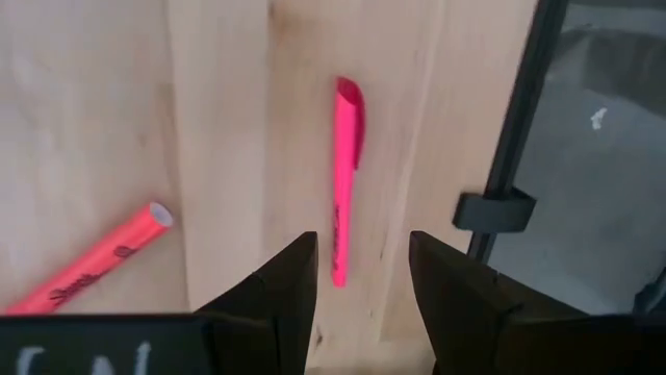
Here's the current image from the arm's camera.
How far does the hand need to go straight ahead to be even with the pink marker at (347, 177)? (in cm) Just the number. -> 9.6
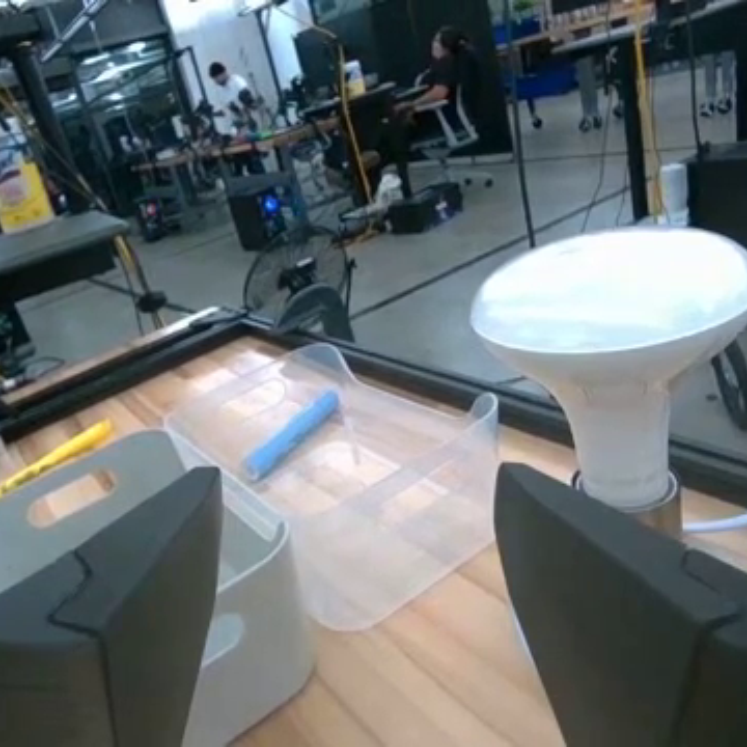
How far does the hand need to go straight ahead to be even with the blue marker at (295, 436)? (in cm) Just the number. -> 39.2
